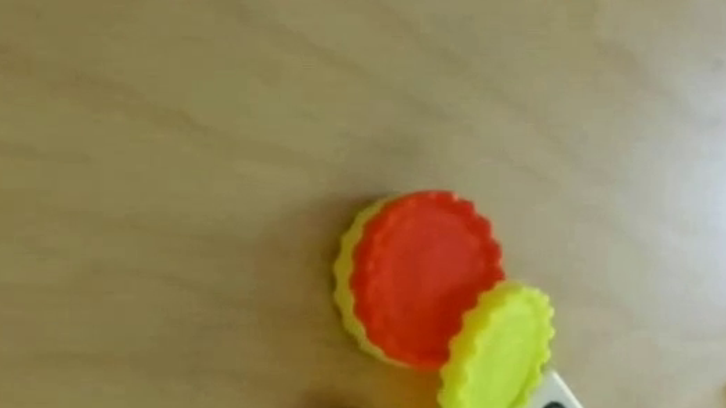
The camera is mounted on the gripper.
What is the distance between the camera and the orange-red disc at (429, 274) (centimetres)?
17.8 cm
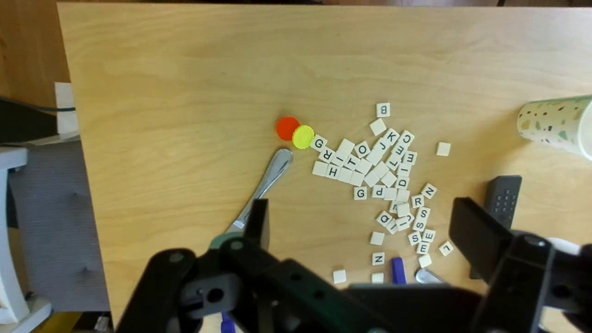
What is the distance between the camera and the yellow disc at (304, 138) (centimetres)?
44.8 cm
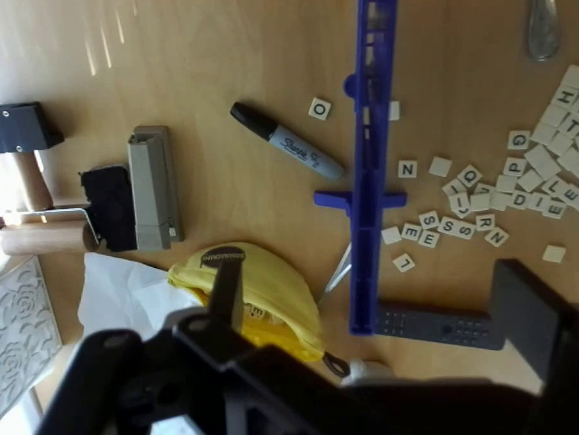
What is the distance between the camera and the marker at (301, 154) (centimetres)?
49.2 cm
